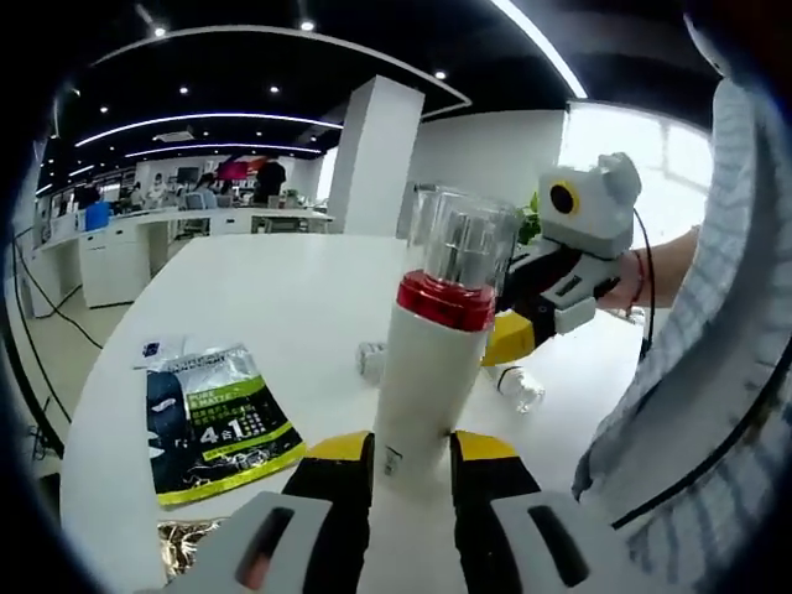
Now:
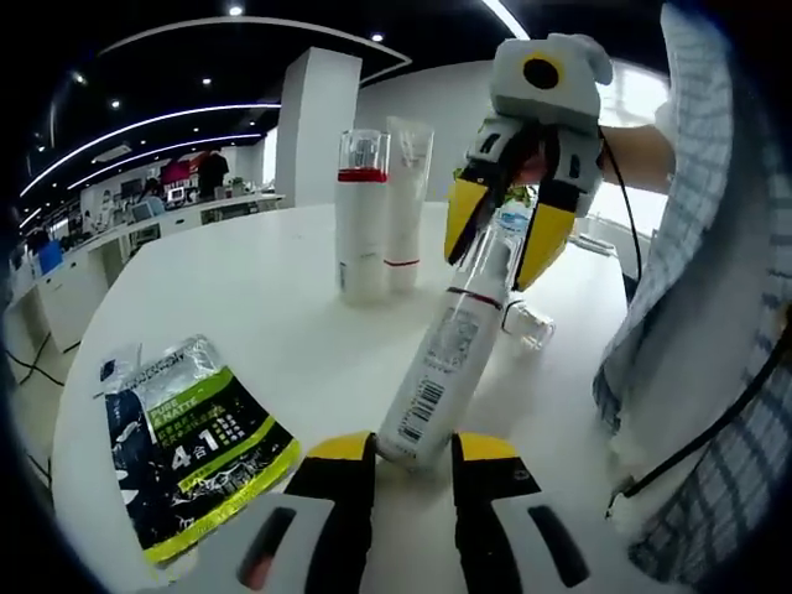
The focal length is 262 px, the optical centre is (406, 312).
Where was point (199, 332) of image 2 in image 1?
[241, 340]
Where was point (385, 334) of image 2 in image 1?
hidden
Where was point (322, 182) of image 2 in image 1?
[373, 214]
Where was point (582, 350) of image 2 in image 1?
[569, 419]
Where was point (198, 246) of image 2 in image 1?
[244, 254]
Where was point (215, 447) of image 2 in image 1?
[240, 434]
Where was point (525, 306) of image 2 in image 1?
[522, 372]
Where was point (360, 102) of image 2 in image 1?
[420, 136]
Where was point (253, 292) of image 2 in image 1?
[291, 316]
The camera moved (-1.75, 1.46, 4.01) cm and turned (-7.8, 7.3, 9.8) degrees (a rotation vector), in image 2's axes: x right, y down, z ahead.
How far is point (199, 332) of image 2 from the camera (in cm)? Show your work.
Match in image 1: (241, 340)
Lens distortion: too large to triangulate
Depth ≈ 18.4 cm
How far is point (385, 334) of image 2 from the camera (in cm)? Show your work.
Match in image 1: hidden, so can't triangulate
Depth ≈ 21.6 cm
